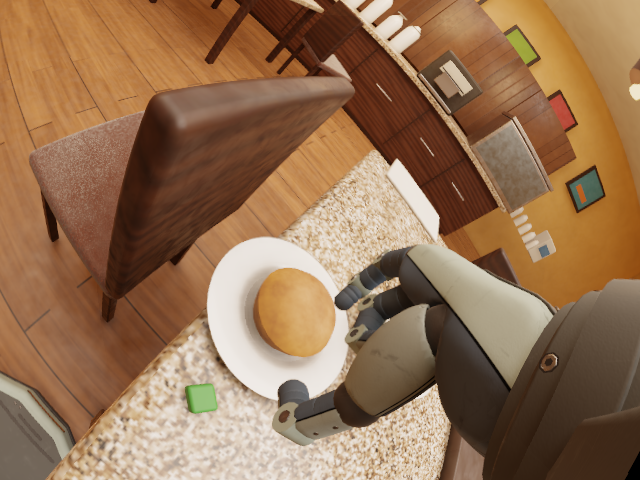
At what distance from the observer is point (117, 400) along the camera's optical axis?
18.7cm

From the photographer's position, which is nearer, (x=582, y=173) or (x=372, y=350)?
(x=372, y=350)

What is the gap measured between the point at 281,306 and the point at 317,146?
6.920 ft

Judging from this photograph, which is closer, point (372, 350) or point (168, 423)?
point (372, 350)

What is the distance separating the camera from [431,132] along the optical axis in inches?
108.61

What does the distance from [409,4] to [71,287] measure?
4.60 m

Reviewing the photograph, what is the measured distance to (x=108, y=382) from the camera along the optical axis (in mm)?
671

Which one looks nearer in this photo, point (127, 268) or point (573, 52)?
point (127, 268)

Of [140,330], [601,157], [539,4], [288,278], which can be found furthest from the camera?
[601,157]

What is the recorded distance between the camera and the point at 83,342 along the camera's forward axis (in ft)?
2.19

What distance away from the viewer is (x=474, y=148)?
8.390ft

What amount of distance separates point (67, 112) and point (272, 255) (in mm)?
1387

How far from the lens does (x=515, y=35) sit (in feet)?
8.39

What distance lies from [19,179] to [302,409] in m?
1.32

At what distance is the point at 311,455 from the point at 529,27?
4.90 metres

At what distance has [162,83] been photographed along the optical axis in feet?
4.50

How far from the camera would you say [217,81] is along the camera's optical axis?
5.690 feet

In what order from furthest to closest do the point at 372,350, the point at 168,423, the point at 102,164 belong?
1. the point at 102,164
2. the point at 168,423
3. the point at 372,350

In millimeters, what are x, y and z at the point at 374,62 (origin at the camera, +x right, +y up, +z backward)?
(580, 1890, -2606)

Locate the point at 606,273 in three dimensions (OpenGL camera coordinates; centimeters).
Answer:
(545.3, -63.8, -346.3)

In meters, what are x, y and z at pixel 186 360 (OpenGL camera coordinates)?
(-0.131, -0.118, -0.243)

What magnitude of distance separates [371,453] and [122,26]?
2.54m

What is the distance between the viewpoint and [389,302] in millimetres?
137
